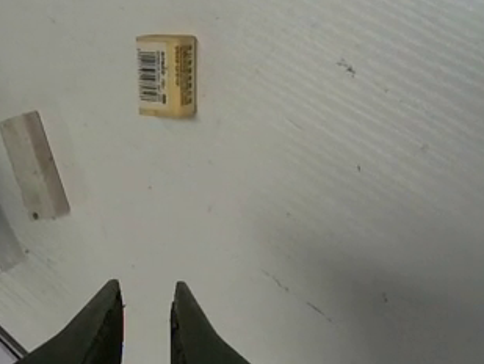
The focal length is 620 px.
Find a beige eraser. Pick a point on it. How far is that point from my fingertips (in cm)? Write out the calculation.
Where the fingertips would meet: pixel (146, 294), depth ≈ 14.9 cm
Beige eraser: pixel (166, 58), depth ≈ 24.6 cm
Ahead = object depth − fingertip depth = 24.6 − 14.9 = 9.7 cm
Right of the fingertips ≈ 0.4 cm
Down from the fingertips ≈ -8.3 cm
Distance = √(ahead² + right² + down²) = √(9.7² + 0.4² + (-8.3)²) = 12.8 cm
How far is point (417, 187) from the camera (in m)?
0.217
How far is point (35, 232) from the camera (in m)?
0.343
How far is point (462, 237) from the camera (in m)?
0.214
